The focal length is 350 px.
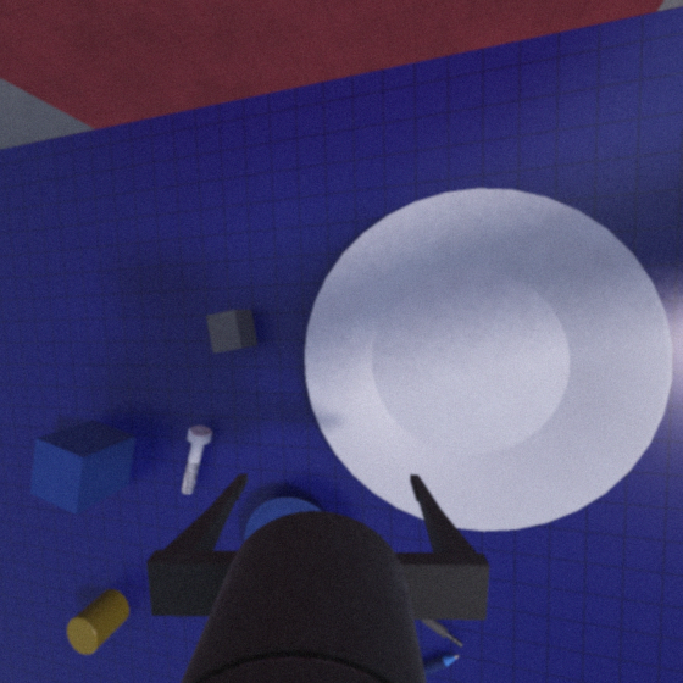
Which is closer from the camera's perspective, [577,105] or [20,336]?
[577,105]

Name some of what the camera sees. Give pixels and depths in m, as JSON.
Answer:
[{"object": "plate", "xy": [489, 357], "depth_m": 0.240}, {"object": "cylinder", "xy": [98, 621], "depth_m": 0.321}, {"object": "plug", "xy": [442, 631], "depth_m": 0.262}, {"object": "cube", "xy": [82, 465], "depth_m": 0.281}, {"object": "block", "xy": [232, 331], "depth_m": 0.265}, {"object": "bolt", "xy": [195, 456], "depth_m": 0.297}]

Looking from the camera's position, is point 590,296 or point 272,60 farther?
point 272,60

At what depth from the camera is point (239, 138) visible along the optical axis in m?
0.278

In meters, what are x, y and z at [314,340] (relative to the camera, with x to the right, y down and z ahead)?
(-0.020, 0.000, 0.259)

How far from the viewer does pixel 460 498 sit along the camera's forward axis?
244mm

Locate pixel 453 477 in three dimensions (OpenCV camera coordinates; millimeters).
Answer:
(79, 96, 247)

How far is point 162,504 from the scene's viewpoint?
327mm

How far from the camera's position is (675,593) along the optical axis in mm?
226

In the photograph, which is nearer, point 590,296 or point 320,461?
point 590,296

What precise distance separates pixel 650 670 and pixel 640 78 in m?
0.380

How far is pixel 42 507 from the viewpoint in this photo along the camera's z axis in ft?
1.210

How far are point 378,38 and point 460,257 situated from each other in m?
0.355

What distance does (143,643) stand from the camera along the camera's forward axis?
0.348 meters

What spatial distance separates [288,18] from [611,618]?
61.4 cm

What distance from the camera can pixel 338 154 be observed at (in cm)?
25.9

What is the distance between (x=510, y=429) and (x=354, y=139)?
9.25 inches

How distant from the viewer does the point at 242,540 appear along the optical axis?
308 mm
